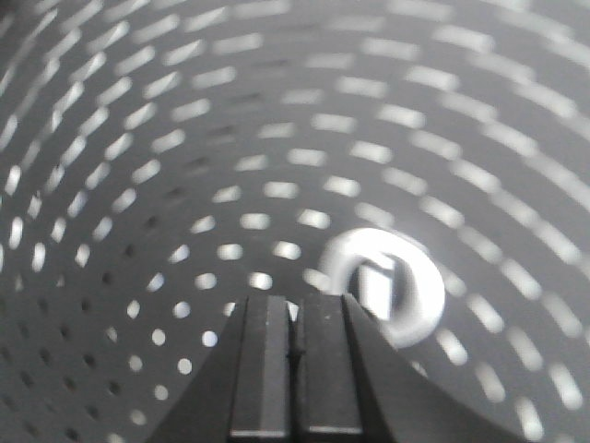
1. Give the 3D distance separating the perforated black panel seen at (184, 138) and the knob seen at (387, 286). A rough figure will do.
98 mm.
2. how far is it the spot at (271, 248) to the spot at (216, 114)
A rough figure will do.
57 mm.
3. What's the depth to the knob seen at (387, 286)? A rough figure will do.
166 mm.
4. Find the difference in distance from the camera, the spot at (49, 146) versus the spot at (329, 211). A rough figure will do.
28 mm.
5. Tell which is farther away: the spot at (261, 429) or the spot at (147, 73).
The spot at (147, 73).
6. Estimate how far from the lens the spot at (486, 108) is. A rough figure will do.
156 mm.
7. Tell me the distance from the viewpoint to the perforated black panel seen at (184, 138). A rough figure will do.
183 mm.
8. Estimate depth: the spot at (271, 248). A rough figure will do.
176 mm.
